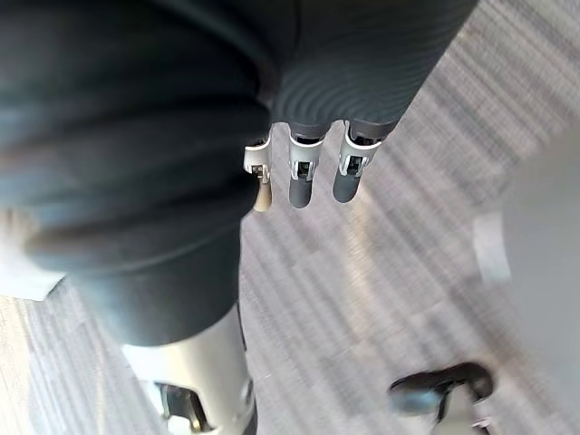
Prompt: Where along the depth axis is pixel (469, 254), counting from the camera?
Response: Maybe 519 mm.

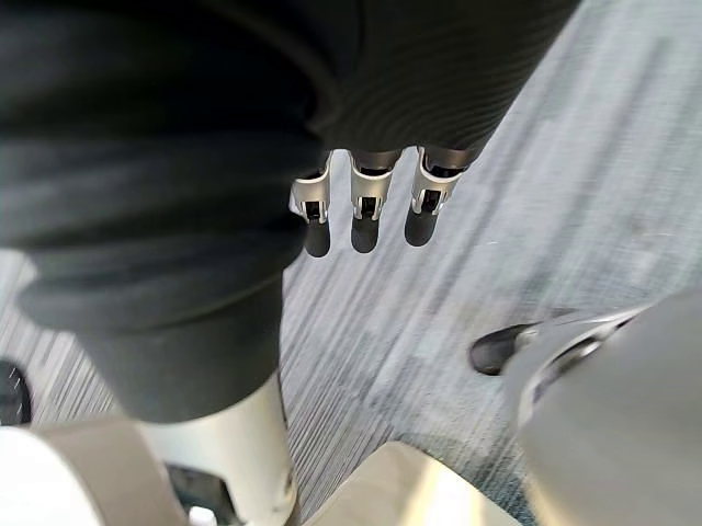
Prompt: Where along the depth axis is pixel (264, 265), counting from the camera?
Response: Maybe 62 mm.

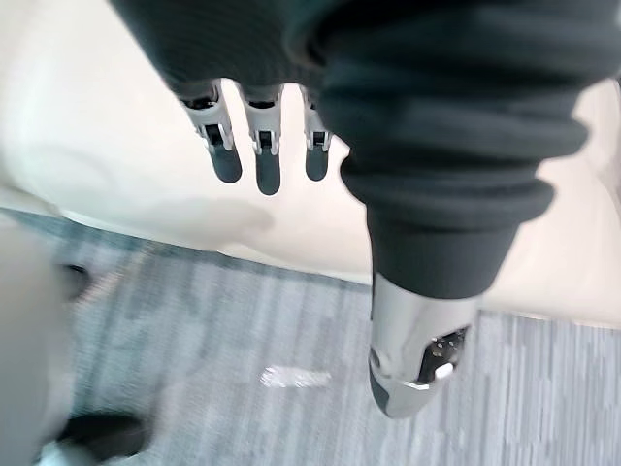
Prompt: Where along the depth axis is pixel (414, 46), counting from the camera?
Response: Maybe 44 mm.

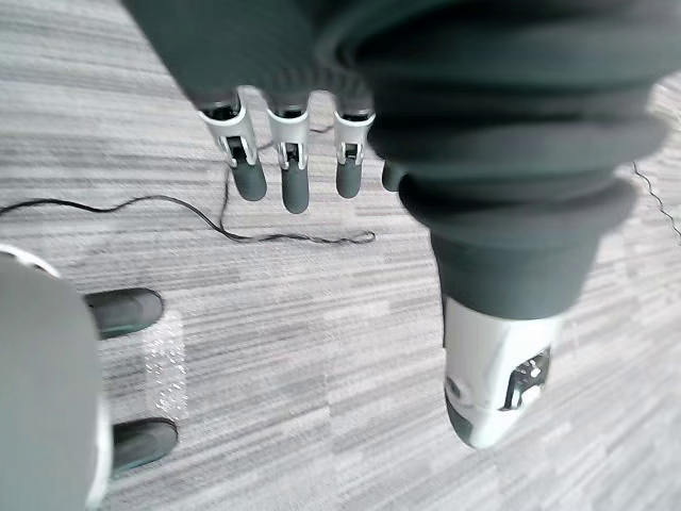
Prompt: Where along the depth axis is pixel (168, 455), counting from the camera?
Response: Maybe 525 mm.

